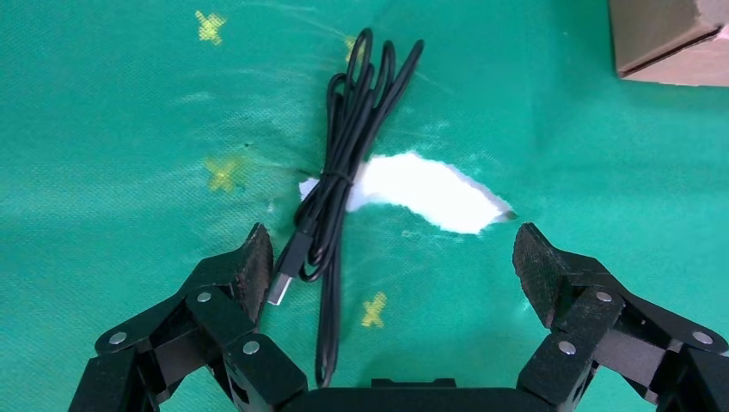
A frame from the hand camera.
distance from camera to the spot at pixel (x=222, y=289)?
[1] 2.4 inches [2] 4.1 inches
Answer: 2
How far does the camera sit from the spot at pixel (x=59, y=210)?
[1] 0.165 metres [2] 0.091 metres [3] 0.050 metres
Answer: 1
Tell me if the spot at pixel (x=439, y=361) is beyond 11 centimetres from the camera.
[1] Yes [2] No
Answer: 1
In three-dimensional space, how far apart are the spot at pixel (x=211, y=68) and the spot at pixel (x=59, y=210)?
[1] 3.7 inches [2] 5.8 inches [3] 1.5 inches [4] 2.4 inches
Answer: 1
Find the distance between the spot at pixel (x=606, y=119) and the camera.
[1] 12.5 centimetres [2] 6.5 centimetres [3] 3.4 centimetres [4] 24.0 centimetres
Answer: 4
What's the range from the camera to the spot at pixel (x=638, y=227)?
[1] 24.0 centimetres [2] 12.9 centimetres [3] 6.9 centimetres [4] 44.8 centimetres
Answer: 1
